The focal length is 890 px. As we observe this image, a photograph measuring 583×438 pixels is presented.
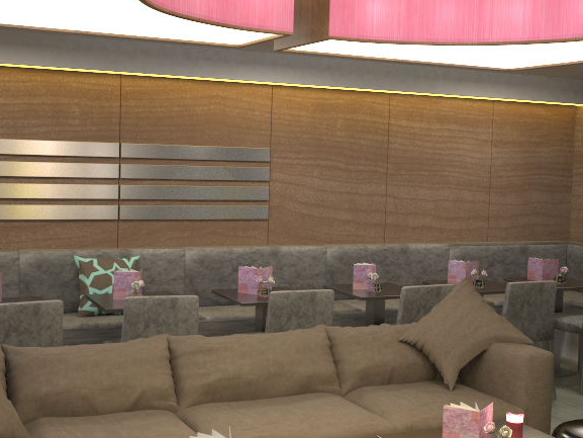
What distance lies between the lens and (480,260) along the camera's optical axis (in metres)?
6.94

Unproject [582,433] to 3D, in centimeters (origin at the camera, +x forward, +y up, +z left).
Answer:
(351, -84, -115)

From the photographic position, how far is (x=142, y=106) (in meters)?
5.90

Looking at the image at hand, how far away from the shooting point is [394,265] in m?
6.61

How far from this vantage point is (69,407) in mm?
3635

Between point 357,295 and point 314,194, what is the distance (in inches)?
50.3

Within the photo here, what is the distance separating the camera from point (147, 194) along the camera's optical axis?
5944 mm

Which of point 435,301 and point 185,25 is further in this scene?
point 435,301

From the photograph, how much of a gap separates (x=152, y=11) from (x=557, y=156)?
543 cm

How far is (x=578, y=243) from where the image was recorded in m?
7.23

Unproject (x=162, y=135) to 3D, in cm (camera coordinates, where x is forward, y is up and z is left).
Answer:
(597, 56, 86)

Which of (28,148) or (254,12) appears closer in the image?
(254,12)

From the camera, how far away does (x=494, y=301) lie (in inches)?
258

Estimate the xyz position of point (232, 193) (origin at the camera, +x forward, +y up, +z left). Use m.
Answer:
(6.20, 0.18, 0.41)

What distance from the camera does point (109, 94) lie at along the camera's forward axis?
19.1ft

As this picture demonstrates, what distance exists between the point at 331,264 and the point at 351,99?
1.22 meters

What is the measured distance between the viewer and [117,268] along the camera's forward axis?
564cm

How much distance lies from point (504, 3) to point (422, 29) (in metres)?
0.29

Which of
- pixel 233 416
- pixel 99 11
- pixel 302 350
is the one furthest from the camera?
pixel 302 350

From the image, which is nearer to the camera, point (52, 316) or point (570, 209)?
point (52, 316)

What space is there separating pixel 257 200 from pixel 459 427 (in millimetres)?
3220

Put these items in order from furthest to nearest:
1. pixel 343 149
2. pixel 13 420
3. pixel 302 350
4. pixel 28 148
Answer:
pixel 343 149
pixel 28 148
pixel 302 350
pixel 13 420

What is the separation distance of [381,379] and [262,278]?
124cm
